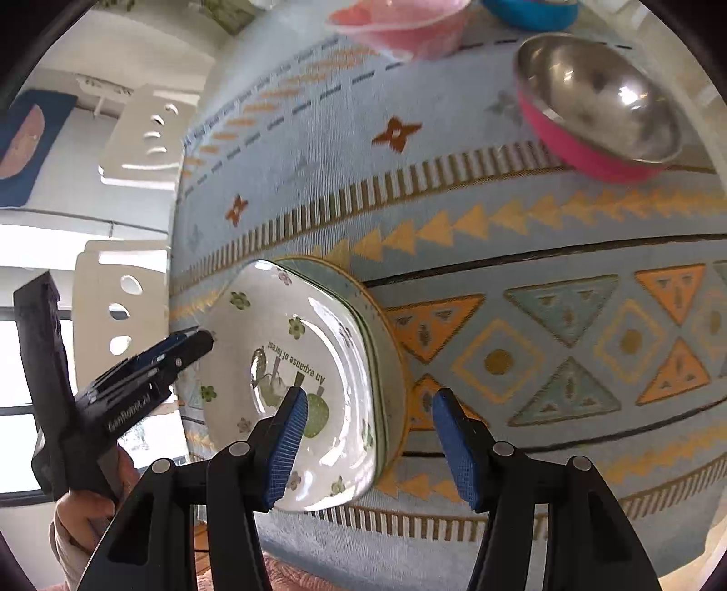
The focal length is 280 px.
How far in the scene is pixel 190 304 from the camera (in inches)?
12.87

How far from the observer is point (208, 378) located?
225mm

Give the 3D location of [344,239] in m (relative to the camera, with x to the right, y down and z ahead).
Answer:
(-0.018, -0.067, 0.219)

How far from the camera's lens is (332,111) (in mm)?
228

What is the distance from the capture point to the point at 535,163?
15.1 cm

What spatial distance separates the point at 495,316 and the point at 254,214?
25.4 cm

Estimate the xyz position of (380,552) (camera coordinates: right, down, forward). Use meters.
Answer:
(0.013, 0.219, 0.200)

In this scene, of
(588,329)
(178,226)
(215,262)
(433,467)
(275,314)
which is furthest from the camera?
(178,226)

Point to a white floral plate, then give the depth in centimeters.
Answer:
(314,345), 20.6 centimeters

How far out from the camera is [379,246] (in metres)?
0.205

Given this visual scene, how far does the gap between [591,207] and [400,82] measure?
0.205 m

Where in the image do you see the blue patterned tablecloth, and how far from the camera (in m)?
[545, 318], 0.153 m

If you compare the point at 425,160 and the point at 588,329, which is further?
the point at 425,160

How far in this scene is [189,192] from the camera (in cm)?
35.1

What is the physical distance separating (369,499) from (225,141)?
0.485 meters

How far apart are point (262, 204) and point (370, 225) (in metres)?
0.136

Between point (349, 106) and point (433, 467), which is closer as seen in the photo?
point (433, 467)

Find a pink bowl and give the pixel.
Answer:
(404, 22)

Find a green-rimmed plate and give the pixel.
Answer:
(384,363)

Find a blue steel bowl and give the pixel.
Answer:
(531,11)

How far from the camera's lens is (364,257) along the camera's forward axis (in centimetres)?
21.0

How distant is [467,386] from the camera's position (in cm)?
17.5

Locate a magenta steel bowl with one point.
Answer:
(599,118)
